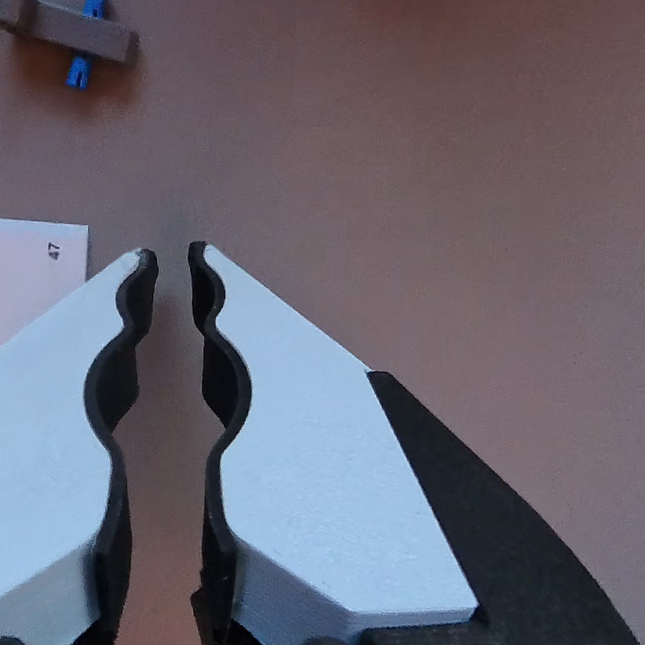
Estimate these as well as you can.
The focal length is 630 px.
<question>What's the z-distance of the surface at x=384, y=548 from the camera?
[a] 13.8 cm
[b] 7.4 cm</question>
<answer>b</answer>
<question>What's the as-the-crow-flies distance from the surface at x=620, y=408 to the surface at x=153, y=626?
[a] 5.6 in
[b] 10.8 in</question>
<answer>a</answer>
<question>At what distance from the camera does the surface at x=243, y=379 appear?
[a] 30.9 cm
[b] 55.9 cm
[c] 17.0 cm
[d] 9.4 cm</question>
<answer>d</answer>
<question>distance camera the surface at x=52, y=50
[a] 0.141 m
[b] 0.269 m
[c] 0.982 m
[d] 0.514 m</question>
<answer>a</answer>
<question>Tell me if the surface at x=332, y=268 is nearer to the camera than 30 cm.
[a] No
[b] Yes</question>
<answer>b</answer>
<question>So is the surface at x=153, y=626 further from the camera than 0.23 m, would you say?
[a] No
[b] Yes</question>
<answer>a</answer>
